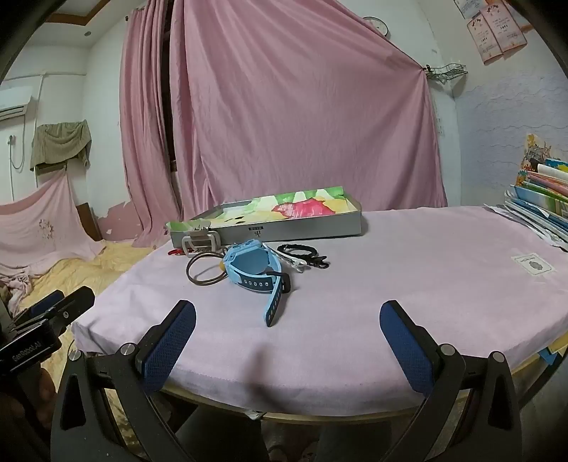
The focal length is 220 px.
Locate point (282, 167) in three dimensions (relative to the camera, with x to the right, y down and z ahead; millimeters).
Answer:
(-17, -383, 1119)

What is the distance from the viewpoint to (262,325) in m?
0.172

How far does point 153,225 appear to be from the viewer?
64.77 inches

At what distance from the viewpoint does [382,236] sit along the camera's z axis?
12.17 inches

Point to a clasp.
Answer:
(301, 252)

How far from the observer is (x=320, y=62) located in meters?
0.905

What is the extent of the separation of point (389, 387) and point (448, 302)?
0.336 ft

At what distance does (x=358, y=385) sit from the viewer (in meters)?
0.104

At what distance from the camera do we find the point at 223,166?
1.123 meters

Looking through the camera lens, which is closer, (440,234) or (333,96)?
(440,234)

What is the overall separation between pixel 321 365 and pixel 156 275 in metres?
0.275

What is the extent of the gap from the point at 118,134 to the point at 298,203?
195.2cm

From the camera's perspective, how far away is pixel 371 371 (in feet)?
0.365

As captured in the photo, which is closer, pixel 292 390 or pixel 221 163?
pixel 292 390

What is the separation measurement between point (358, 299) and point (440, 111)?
1.423 metres

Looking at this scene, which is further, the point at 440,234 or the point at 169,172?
the point at 169,172

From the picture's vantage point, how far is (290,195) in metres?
0.563

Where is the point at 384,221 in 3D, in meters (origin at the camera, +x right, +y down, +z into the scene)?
(0.182, -0.034, 0.371)
